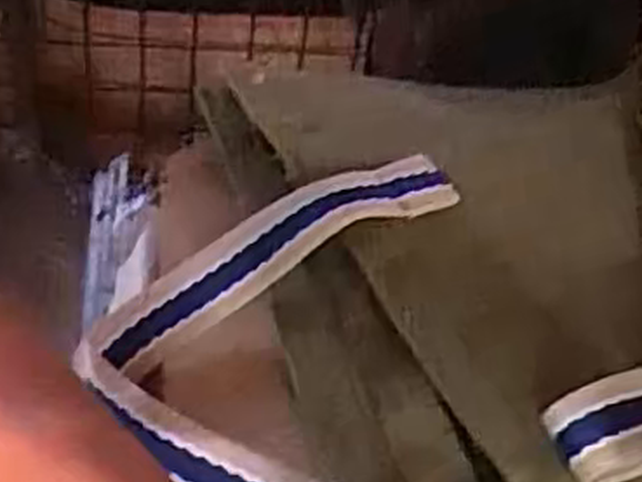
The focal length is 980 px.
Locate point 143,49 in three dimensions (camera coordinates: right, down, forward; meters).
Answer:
(-0.189, -0.203, 1.023)

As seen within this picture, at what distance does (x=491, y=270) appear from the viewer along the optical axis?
41.8 centimetres

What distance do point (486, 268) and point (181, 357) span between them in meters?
0.132

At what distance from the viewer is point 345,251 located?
404 millimetres

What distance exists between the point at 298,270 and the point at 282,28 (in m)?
0.696

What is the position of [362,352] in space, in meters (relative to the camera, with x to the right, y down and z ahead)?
(0.016, 0.045, 0.394)

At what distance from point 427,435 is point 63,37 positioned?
0.782 m

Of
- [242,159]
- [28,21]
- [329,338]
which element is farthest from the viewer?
[28,21]

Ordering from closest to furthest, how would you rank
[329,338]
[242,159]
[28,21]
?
[329,338] → [242,159] → [28,21]

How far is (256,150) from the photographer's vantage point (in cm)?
46.3

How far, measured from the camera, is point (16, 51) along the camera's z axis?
104.5cm

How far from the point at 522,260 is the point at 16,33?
30.67 inches

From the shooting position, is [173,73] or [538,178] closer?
[538,178]

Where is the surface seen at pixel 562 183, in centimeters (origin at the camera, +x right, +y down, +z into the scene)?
(11.3, -2.7, 47.6)

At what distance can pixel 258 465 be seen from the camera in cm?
34.8

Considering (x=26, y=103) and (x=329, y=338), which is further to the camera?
(x=26, y=103)

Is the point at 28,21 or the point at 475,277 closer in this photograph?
the point at 475,277

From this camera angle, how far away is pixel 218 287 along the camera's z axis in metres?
0.410

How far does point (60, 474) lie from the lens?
0.842 ft

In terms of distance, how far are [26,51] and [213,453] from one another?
0.807 meters

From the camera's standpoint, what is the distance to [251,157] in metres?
0.463

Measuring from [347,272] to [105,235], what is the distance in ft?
0.439

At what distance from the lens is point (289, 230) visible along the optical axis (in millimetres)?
419
